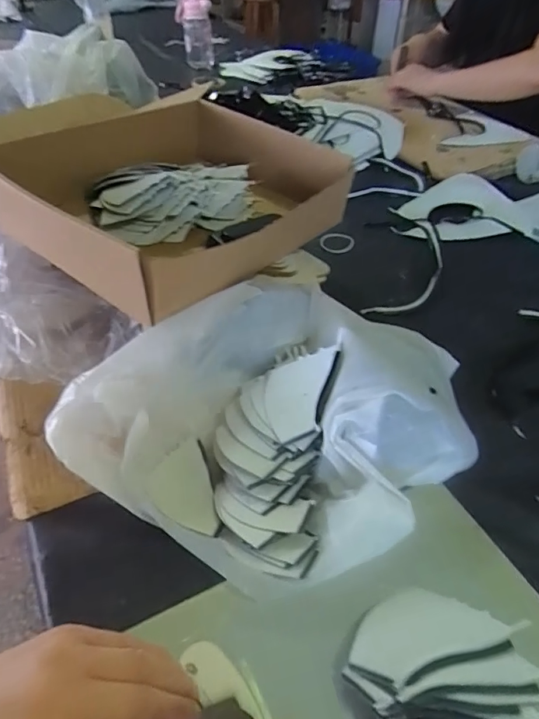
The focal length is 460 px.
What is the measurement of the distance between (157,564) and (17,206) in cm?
34.7

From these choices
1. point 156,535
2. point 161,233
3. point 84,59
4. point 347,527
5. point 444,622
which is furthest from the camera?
point 84,59

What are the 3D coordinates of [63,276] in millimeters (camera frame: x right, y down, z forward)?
(-234, -94, 518)

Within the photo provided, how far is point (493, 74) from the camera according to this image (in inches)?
38.96

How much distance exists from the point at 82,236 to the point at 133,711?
336 millimetres

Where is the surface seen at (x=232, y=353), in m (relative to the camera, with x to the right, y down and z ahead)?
(-0.035, -0.006, 0.431)

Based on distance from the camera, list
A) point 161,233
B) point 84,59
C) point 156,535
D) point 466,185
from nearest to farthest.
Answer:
point 156,535, point 161,233, point 466,185, point 84,59

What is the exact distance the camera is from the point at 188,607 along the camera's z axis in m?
0.306

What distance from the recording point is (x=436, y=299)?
586 millimetres

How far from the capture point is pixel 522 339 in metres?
0.543

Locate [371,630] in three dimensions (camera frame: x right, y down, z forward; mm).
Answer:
(65, 173, 291)

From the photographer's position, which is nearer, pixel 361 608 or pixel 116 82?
pixel 361 608

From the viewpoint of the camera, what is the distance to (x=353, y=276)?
644mm

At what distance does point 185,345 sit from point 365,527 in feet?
0.715

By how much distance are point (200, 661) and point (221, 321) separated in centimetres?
26.6

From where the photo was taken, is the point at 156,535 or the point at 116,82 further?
the point at 116,82

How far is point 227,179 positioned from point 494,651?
52.4 centimetres

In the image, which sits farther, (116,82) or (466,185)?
(116,82)

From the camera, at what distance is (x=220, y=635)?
29.7 centimetres

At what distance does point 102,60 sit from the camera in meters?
0.885

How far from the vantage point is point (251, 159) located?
575 millimetres

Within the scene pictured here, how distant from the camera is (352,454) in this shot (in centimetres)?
35.8

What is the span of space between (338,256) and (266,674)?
537mm
